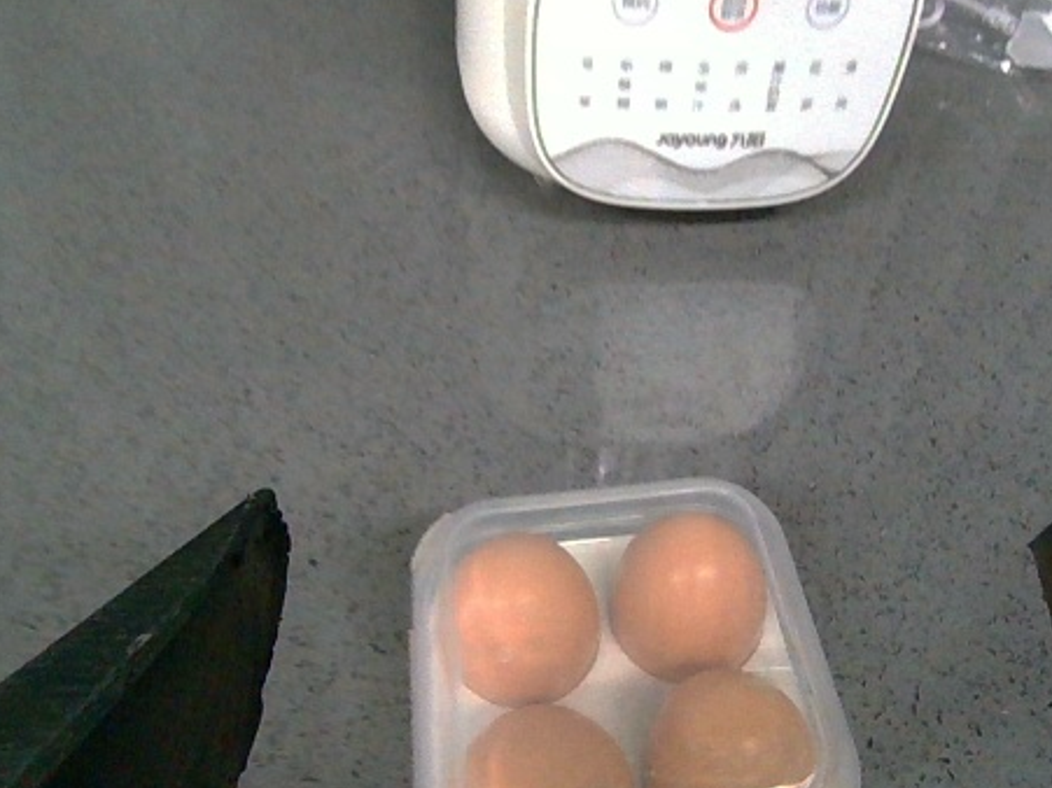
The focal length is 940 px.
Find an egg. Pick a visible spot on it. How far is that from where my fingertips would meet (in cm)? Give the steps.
Where the fingertips would meet: pixel (663, 527), depth ~ 10.2 cm
Egg: pixel (689, 591), depth ~ 23.3 cm
Ahead = object depth - fingertip depth = 23.3 - 10.2 = 13.1 cm
Right of the fingertips ~ 1.8 cm
Down from the fingertips ~ 4.4 cm
Total distance = sqrt(ahead**2 + right**2 + down**2) = sqrt(13.1**2 + 1.8**2 + 4.4**2) = 13.9 cm
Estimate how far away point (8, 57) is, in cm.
51.2
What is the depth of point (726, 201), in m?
0.409
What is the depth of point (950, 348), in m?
0.387
